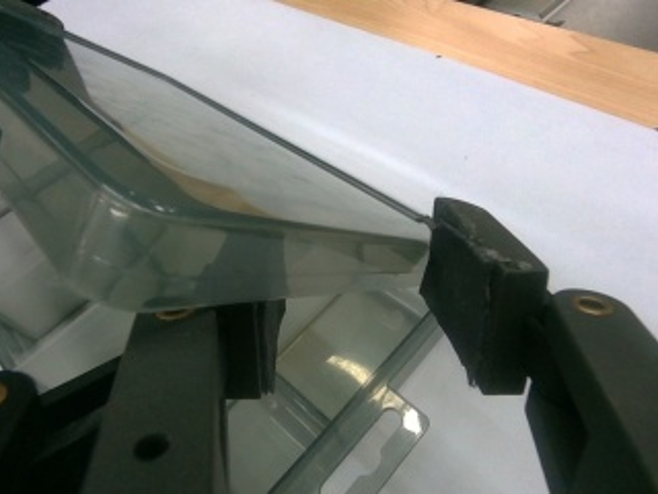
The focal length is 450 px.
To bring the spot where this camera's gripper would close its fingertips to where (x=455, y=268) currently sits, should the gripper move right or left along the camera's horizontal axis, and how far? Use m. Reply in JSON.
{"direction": "right", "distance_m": 0.018}

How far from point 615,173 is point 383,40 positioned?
182mm

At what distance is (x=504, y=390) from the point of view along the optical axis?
82 millimetres

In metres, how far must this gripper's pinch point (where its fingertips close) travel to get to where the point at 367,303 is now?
0.085

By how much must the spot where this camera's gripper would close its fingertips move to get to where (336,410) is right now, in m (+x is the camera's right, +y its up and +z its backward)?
(-0.005, -0.056, -0.058)

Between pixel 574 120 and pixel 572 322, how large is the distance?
214mm

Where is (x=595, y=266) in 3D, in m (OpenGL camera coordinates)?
(0.113, -0.008, -0.191)

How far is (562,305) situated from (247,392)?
2.18 inches

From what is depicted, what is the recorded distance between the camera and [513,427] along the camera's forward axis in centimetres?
15.9

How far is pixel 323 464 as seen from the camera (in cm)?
12.7

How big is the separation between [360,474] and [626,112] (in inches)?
10.57

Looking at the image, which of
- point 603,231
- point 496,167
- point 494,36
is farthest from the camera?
point 494,36

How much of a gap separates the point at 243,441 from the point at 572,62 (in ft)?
1.032

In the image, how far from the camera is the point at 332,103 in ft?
0.934

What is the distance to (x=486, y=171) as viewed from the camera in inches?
9.09

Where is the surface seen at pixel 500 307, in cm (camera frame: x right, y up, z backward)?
(2.9, -1.0, -7.7)

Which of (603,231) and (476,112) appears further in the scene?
(476,112)

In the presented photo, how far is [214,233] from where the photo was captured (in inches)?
2.63

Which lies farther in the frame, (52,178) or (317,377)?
(317,377)

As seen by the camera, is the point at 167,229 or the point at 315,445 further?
the point at 315,445

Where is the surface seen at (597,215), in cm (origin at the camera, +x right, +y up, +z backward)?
(12.3, 1.5, -20.6)

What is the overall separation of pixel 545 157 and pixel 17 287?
0.845 feet

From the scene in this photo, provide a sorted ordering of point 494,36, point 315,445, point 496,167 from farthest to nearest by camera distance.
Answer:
1. point 494,36
2. point 496,167
3. point 315,445

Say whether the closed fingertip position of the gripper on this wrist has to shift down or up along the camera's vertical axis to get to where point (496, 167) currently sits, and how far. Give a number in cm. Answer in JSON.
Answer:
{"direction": "up", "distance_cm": 4.7}

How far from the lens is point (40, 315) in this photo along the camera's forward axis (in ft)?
0.674

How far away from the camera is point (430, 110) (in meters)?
0.266

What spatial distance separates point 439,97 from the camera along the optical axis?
27.2cm
